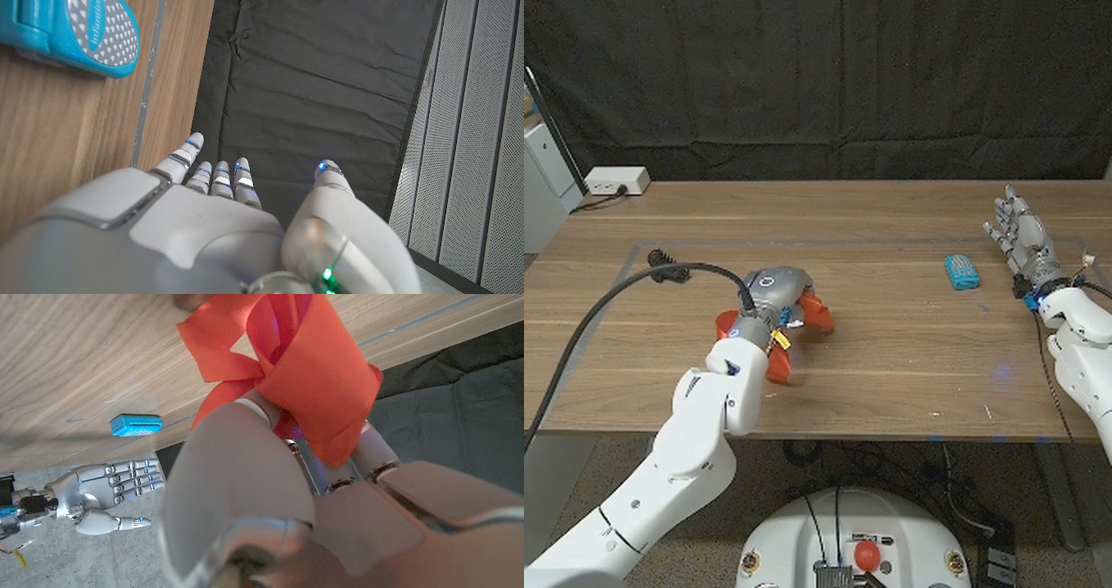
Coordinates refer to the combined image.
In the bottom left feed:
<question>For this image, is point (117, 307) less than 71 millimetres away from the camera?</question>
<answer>no</answer>
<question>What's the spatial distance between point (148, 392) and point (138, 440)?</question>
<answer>approx. 346 millimetres</answer>
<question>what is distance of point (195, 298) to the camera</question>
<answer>approx. 163 millimetres</answer>
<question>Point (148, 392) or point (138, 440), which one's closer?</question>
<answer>point (148, 392)</answer>
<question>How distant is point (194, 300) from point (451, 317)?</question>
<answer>approx. 414 millimetres</answer>
